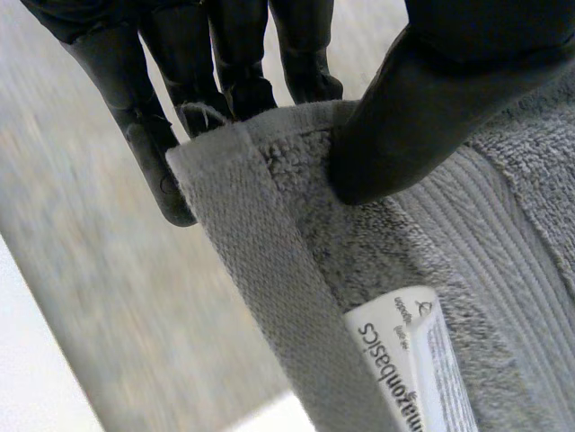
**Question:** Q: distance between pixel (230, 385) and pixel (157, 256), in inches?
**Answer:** about 9.3 in

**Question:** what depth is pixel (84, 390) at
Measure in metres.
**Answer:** about 0.513 m

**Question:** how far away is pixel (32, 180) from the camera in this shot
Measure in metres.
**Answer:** about 0.519 m

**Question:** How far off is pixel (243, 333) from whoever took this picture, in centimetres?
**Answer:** about 57.2 cm

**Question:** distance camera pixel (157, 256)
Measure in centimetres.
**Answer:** about 55.2 cm

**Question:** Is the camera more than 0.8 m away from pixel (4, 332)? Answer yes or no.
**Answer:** no

